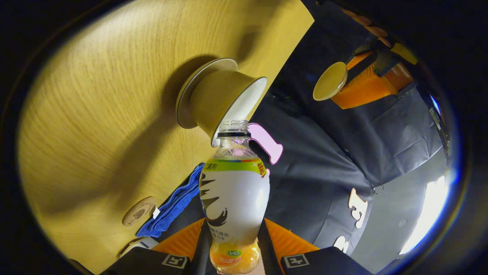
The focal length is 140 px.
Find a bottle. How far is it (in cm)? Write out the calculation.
Position in the image: (234, 180)
Endpoints: (200, 197), (268, 197)
Size in the image = 268 - 200 = 68 px
Physical size ≈ 4.8 cm
Depth = focal length × physical size / size in the image = 140 × 4.8 / 68 = 9.9 cm
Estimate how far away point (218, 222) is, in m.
0.092
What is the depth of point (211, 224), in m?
0.098
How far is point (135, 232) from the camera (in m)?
0.245
